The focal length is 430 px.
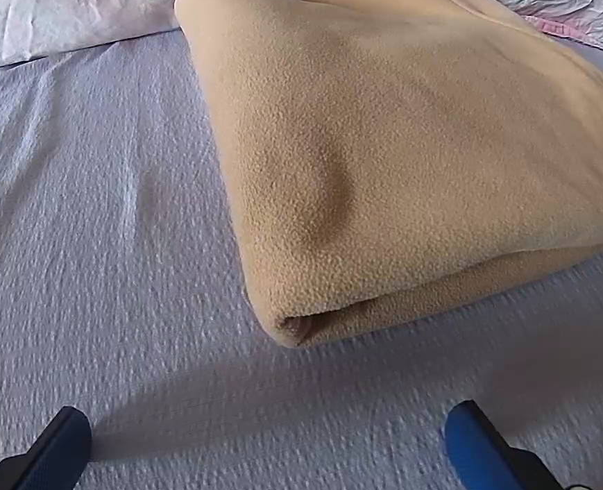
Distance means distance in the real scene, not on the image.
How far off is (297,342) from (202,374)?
30mm

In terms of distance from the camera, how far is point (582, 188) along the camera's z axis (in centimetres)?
13.1

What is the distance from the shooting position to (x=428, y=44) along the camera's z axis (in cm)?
16.6

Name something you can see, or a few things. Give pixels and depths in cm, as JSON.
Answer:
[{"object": "lilac bed sheet", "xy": [7, 226], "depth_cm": 15.2}, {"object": "folded tan fleece garment", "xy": [417, 164], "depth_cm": 12.6}]

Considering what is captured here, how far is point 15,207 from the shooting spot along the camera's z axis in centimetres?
16.0

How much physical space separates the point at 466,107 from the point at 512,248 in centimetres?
5.5

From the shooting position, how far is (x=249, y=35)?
0.15m

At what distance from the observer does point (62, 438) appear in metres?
0.09

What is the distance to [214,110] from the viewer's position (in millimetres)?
144

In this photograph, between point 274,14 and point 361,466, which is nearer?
point 361,466

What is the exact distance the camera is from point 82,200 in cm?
16.3

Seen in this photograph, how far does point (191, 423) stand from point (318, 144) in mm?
88

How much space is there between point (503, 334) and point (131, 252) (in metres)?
0.13

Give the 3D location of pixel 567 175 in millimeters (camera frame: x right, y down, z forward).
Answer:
(97, -27, 133)

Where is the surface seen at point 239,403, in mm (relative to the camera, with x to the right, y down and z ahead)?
(-17, 44, 113)

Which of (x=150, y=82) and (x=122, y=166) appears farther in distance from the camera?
(x=150, y=82)

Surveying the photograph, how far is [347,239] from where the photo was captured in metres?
0.11

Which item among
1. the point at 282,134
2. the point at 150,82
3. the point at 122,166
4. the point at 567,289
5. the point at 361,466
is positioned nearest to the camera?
the point at 361,466
